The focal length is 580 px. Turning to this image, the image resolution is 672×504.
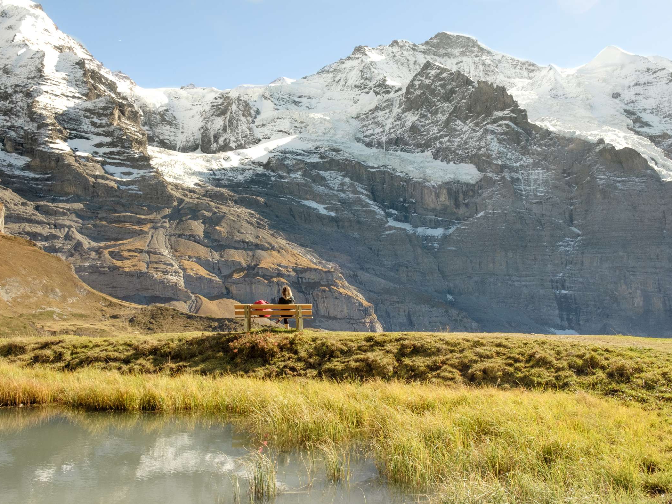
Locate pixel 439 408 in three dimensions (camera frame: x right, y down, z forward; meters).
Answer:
(2.61, 3.93, 14.62)

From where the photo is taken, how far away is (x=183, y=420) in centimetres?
1589

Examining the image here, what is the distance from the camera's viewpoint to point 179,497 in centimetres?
1080

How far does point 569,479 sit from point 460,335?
12480 millimetres

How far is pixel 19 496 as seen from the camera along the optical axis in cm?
1074

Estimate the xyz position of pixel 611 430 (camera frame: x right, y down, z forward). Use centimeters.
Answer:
(578, 374, 1218)

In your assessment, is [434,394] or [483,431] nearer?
[483,431]

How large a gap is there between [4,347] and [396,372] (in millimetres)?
16972

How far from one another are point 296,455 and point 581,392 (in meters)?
8.34

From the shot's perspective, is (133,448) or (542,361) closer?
(133,448)

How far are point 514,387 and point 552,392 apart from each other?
1.55 metres

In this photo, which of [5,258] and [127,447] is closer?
[127,447]

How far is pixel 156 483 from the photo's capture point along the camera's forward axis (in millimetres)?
11460

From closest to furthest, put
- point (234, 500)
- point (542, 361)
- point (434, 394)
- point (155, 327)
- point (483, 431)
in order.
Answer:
point (234, 500), point (483, 431), point (434, 394), point (542, 361), point (155, 327)

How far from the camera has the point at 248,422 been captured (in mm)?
15150

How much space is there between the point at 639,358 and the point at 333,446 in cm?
1080

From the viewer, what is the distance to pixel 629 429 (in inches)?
474

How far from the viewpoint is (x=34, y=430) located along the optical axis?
14.9 metres

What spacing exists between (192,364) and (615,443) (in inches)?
581

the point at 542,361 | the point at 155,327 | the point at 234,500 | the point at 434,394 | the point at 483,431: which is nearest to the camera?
the point at 234,500

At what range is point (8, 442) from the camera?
13901 millimetres

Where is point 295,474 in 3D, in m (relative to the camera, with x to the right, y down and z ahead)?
(-0.81, 4.52, 11.84)

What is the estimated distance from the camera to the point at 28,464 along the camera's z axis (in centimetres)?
1247
